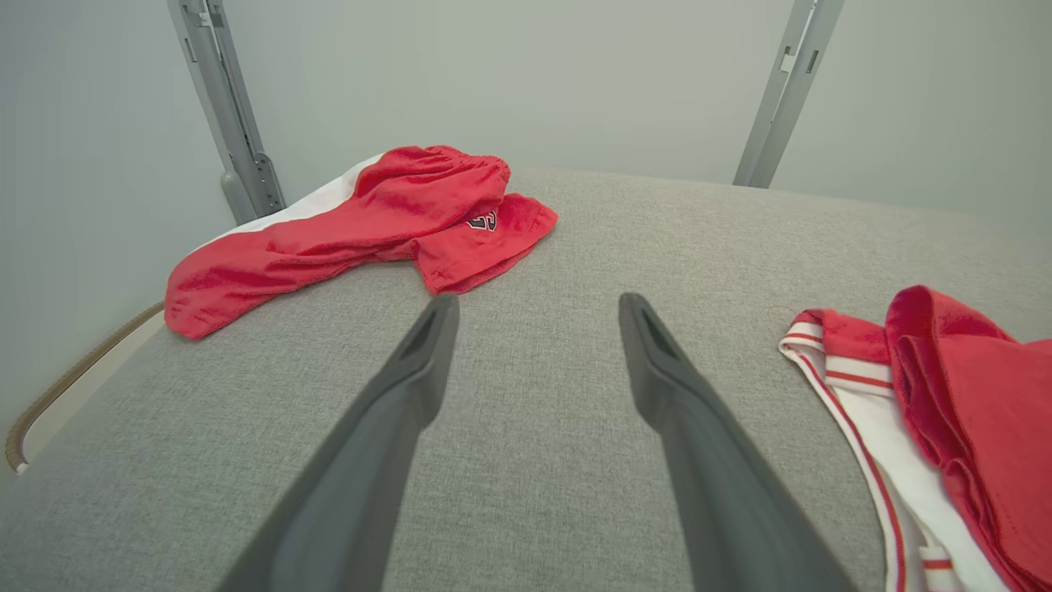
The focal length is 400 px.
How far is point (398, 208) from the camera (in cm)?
32.8
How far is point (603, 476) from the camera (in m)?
0.190
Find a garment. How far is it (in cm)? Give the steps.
Position in the image: (429, 212)
Edge pixels: (178, 264), (538, 202)
Span in the image = √((538 - 178)² + (264 - 202)²) = 365 px
True span ≈ 28.5 cm
Depth = focal length × true span / span in the image = 400 × 28.5 / 365 = 31.2 cm
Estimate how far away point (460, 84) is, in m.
0.723
